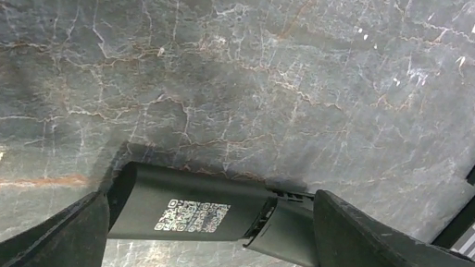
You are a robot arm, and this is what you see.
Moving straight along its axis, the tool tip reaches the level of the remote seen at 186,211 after 0.7 inches.
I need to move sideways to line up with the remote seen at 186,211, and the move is 0.5 inches to the left.
